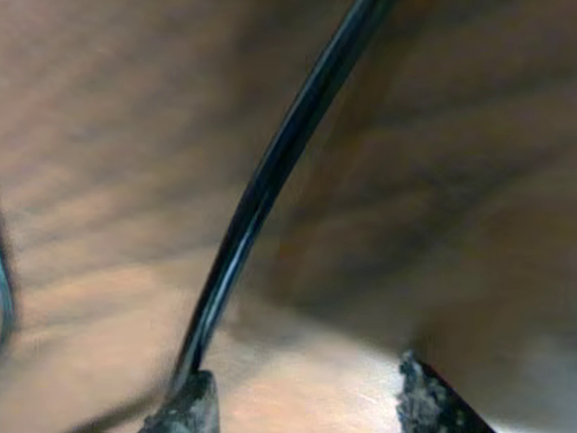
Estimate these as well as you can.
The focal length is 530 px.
### How far off is point (x=23, y=244) from point (x=206, y=257)? Answer in millimeters.
52 millimetres

### Need depth of point (x=484, y=12) from the camera. Answer in millimeters.
69 millimetres

### What's the depth of point (x=80, y=325) in this frame? Answer in millimeters.
130 millimetres

### Along the viewing direction, how far away is point (x=572, y=290)? Answer in millimeters.
78 millimetres

### Camera-to-point (x=23, y=244) range? Answer in millimeters.
126 millimetres

### point (x=206, y=257) further than 200 millimetres from cam
(yes/no)
no

### Does the camera see point (x=395, y=248) at a greater distance than point (x=301, y=393)? (yes/no)
no

### What's the length of the vector from point (x=572, y=290) to point (x=484, y=12)? Answer in millimeters.
43 millimetres

